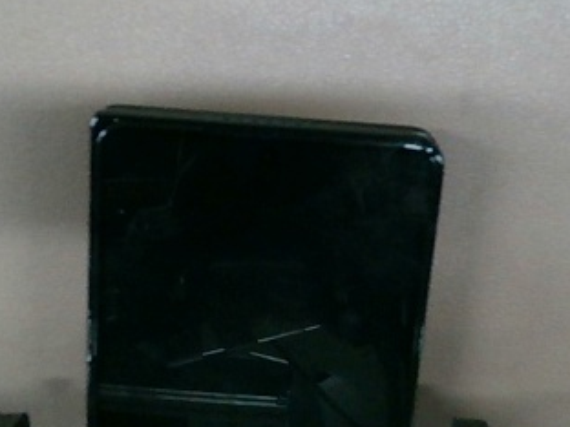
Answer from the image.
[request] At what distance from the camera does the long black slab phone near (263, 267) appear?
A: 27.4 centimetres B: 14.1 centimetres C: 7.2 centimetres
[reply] B: 14.1 centimetres
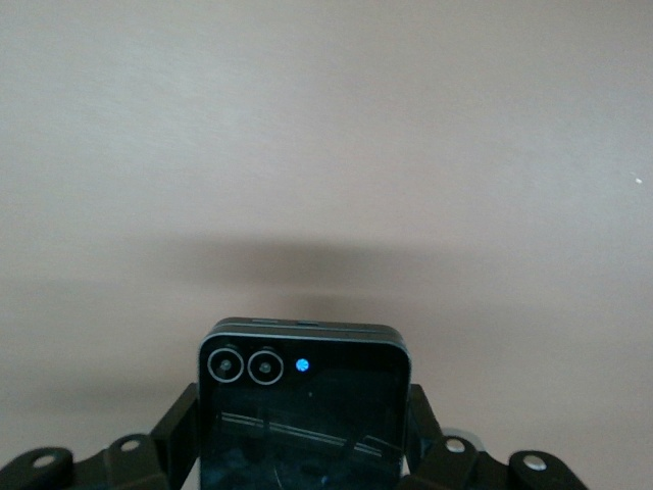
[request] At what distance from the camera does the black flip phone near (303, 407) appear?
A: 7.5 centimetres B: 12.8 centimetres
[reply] B: 12.8 centimetres
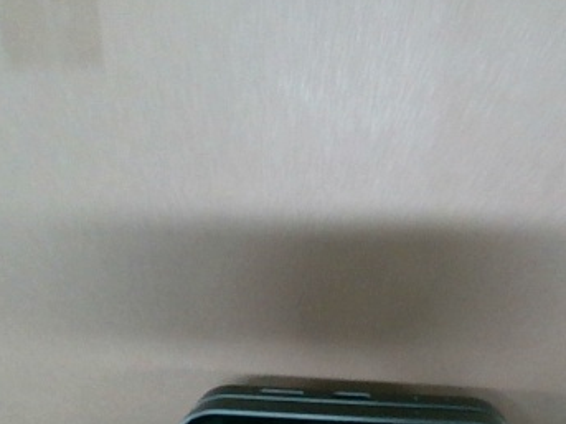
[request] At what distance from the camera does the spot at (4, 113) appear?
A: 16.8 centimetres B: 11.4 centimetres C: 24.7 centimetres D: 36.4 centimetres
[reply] A: 16.8 centimetres
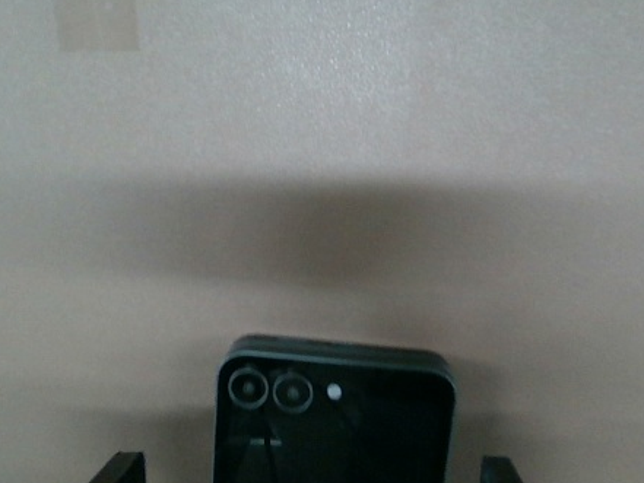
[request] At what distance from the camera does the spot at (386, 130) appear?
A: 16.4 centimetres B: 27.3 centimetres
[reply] A: 16.4 centimetres
